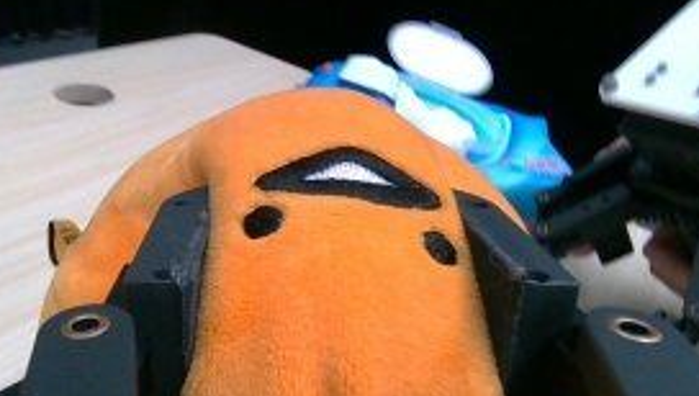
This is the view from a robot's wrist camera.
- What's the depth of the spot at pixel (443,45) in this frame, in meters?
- Around 0.47 m.
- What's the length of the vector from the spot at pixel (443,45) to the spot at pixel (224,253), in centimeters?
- Around 42 cm.
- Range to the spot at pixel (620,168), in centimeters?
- Around 30 cm.
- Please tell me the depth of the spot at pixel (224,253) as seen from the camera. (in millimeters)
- Around 83 mm.
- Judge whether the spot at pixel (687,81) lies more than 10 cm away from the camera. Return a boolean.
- True
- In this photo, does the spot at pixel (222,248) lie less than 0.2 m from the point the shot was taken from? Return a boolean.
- True
